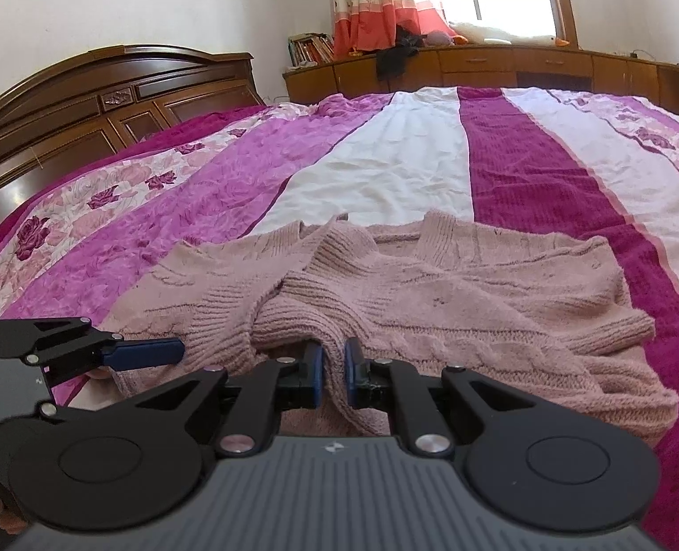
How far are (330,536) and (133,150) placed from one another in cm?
110.8

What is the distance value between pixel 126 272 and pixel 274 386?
1.396ft

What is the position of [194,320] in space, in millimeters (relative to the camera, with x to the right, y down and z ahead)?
(-99, 31, 210)

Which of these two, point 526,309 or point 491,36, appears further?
point 491,36

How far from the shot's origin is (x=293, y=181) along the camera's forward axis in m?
0.52

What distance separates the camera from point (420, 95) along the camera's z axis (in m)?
1.16

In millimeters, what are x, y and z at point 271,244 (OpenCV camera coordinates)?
(-75, -35, 361)

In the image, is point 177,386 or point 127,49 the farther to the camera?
point 127,49

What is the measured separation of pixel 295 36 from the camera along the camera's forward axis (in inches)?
86.44

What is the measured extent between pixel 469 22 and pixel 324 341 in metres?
2.78

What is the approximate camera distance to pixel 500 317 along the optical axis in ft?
0.53

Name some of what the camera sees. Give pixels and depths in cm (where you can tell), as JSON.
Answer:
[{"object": "dark brown headboard", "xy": [93, 109], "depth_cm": 90.1}, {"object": "bedspread", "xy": [381, 167], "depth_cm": 50.8}, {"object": "dusty pink cable-knit sweater", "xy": [448, 295]}]

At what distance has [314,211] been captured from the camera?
1.421ft

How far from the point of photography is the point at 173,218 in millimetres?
471

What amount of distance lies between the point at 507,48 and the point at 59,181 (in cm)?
249.3

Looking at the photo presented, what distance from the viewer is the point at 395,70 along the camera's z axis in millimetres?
1940

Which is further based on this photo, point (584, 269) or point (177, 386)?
point (584, 269)

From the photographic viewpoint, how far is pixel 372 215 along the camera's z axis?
0.38 m
